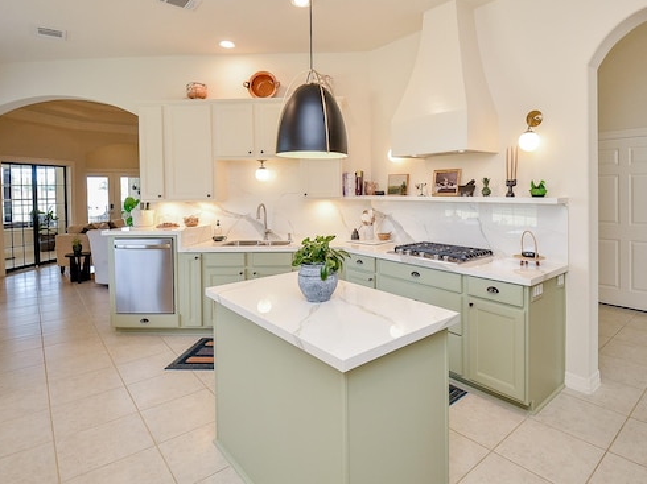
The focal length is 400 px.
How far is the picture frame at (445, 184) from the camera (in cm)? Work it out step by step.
Opposite edges: (433, 181), (460, 181)
Physical size ~ 25.2 cm
Apparent size = 460 - 433 = 27 px
Depth = focal length * physical size / apparent size = 400 * 25.2 / 27 = 373.3 cm
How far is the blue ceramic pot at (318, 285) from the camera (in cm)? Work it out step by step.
Opposite edges: (297, 280), (338, 280)
Physical size ~ 20.5 cm
Apparent size = 338 - 297 = 41 px
Depth = focal length * physical size / apparent size = 400 * 20.5 / 41 = 200.0 cm
